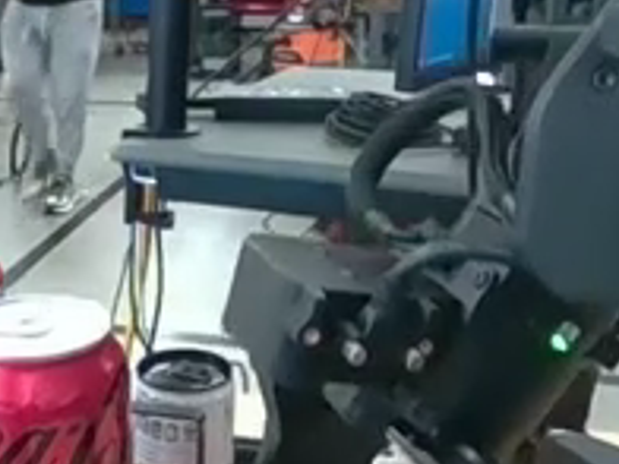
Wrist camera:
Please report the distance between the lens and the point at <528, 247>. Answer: Roughly 10.0 inches from the viewpoint.
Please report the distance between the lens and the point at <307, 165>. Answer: Roughly 42.6 inches from the viewpoint.
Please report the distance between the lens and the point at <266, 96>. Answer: Roughly 49.6 inches from the viewpoint.
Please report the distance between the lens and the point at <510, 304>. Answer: Roughly 12.2 inches from the viewpoint.
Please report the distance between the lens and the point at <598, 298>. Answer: Roughly 10.0 inches from the viewpoint.
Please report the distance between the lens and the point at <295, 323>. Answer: Roughly 11.4 inches from the viewpoint.
